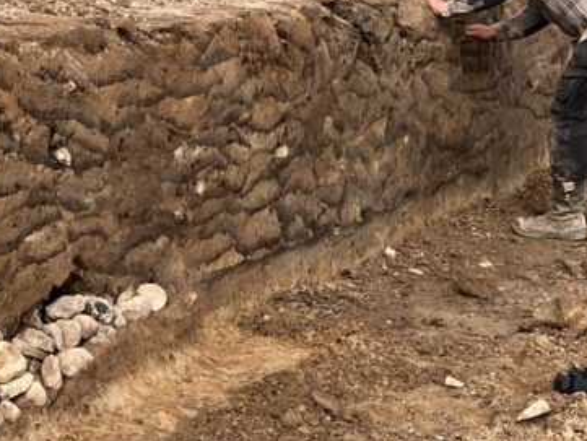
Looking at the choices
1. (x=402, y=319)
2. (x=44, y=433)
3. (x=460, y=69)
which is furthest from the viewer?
(x=460, y=69)

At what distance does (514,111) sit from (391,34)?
155cm

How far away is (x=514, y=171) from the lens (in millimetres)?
7243

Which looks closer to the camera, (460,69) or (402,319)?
(402,319)

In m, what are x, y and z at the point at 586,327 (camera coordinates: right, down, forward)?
(1.05, 0.40, 5.04)

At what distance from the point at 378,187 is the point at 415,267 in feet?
1.25

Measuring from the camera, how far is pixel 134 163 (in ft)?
13.8

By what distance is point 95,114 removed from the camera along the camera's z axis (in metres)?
3.97

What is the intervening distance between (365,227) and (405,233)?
435 millimetres

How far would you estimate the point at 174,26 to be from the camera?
438cm

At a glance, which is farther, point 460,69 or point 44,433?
point 460,69

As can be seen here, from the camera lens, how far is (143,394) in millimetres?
4011

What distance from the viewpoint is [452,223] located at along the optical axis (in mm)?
6491

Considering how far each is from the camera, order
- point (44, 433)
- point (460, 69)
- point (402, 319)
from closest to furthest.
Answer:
point (44, 433), point (402, 319), point (460, 69)

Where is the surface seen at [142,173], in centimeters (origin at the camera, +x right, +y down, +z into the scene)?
(-49, -15, 423)

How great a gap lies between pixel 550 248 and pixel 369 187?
1111 mm

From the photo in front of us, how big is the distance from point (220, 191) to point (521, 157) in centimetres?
304

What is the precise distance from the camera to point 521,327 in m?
5.08

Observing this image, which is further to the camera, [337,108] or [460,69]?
[460,69]

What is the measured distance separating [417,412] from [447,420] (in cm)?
10

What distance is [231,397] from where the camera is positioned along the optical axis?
163 inches

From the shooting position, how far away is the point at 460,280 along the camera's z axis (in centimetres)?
558

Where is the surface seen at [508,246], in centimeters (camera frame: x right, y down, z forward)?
(97, 13, 630)
